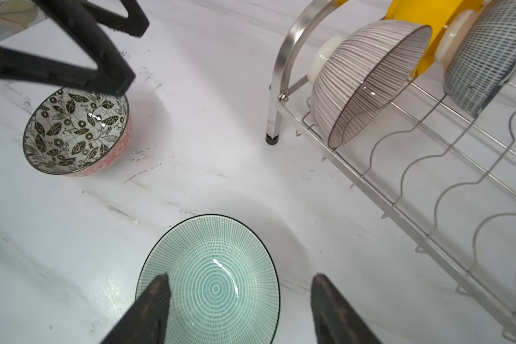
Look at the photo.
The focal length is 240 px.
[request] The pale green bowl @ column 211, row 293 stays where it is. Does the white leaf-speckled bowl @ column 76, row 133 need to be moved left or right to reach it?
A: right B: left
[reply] A: right
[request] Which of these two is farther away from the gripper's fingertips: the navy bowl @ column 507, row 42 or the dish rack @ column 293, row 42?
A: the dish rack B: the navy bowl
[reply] B: the navy bowl
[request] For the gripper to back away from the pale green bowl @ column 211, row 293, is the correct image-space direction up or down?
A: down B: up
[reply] B: up
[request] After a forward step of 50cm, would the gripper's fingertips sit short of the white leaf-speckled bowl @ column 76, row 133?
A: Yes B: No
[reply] B: No
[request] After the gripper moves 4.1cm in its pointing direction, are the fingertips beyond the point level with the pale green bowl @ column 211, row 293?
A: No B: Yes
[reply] A: No
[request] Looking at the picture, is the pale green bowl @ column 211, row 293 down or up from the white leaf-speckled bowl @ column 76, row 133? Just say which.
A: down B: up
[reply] A: down
